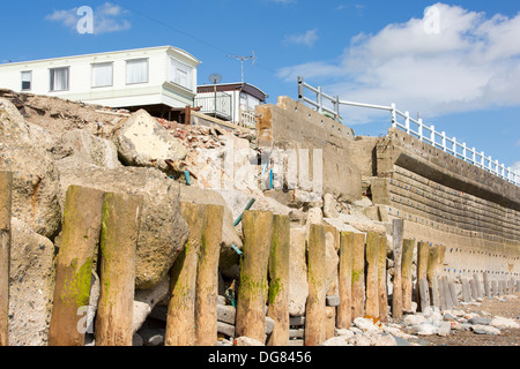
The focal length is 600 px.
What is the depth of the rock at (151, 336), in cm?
592.6
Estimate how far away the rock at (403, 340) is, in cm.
812.5
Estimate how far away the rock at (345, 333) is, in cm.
852.3
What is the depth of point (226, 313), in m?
6.680
